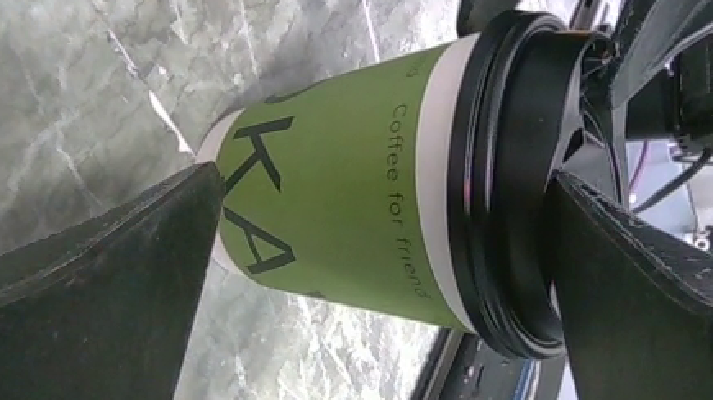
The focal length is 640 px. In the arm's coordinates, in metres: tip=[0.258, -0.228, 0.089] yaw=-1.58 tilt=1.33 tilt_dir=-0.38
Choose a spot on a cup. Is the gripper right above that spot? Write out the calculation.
Cup: at (372, 218)
Where the gripper would land: (377, 183)
Error right in the image ~ 0.006 m
Error up in the image ~ -0.008 m
Image right, in the arm's axes = (cos(yaw), sin(yaw)) = (cos(-1.58), sin(-1.58)) = (-0.009, -1.000)
Image up, in the arm's axes = (-sin(yaw), cos(yaw)) = (1.000, -0.009)
Move = error right * image right + error up * image up = 0.006 * (-0.009, -1.000) + (-0.008) * (1.000, -0.009) = (-0.008, -0.006) m
Goal = tip + move = (0.258, -0.228) + (-0.008, -0.006) = (0.250, -0.234) m
Distance to move = sqrt((-0.008)**2 + (-0.006)**2) = 0.010 m
Lined up (within 0.02 m)? 0.010 < 0.02, so yes
